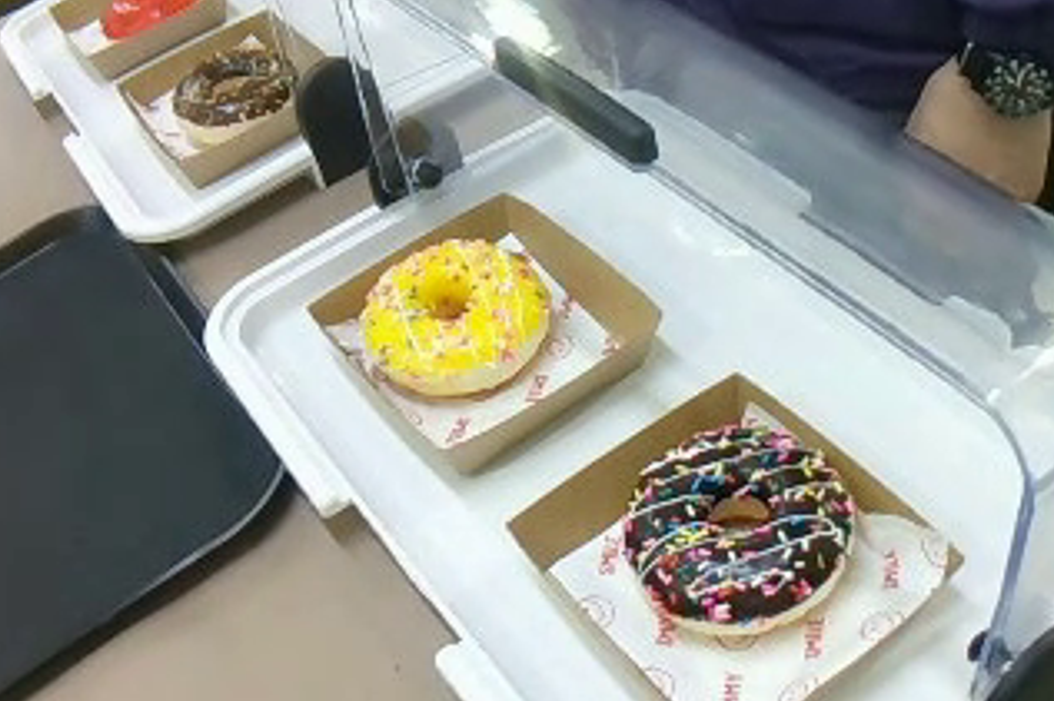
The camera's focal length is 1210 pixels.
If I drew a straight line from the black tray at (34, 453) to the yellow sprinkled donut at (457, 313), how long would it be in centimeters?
25.2 cm

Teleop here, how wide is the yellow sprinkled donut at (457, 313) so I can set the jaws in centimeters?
9.1 cm

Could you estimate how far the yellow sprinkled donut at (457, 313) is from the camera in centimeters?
58.2 cm

